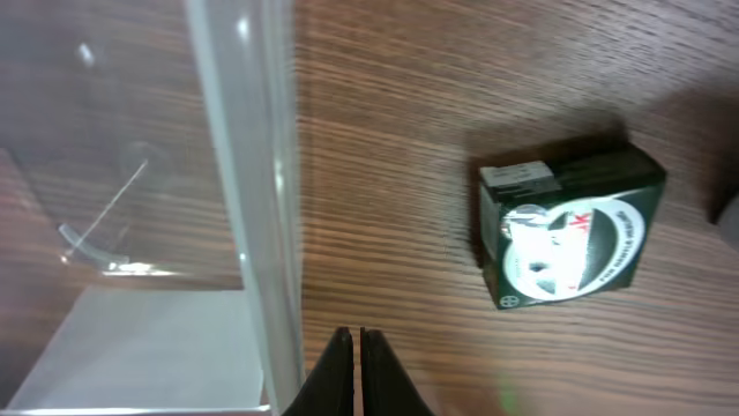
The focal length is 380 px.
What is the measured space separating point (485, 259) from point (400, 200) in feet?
0.17

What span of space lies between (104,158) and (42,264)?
0.08m

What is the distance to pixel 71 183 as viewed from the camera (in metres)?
0.15

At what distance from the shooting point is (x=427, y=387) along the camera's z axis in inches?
10.61

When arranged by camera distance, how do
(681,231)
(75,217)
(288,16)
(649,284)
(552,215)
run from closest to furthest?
(288,16)
(552,215)
(75,217)
(681,231)
(649,284)

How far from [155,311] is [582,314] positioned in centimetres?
24.7

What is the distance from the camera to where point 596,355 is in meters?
0.25

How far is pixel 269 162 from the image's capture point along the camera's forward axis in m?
0.15

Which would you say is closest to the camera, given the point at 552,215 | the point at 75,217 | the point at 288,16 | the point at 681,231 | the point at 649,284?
the point at 288,16

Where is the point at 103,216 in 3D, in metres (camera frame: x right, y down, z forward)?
(-0.116, 0.004, 0.164)

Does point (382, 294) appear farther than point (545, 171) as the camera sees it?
Yes

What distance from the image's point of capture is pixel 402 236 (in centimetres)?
18.0

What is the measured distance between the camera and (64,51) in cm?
12.3

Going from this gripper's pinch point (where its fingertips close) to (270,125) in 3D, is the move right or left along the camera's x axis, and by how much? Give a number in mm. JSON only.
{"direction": "left", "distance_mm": 36}

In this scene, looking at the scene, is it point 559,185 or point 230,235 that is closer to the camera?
point 559,185

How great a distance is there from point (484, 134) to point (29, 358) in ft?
0.95

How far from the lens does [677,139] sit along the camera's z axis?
0.15 meters

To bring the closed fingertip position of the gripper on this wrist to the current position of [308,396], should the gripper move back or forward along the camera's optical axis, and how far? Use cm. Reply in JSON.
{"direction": "back", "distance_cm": 3.5}

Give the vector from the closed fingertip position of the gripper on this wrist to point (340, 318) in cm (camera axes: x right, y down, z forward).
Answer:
(-1.5, 2.9, 12.1)

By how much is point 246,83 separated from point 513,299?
5.70 inches

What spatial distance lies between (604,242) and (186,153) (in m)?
0.17

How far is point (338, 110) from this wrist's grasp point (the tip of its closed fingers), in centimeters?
8.4

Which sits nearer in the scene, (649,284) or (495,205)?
(495,205)

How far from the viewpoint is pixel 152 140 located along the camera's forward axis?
0.471ft

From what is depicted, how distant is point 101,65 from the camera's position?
126 millimetres

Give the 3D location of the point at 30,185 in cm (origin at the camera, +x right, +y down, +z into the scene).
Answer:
(-13.8, -0.9, 15.3)

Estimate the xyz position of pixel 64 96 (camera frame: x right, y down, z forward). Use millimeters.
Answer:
(-107, -39, 132)
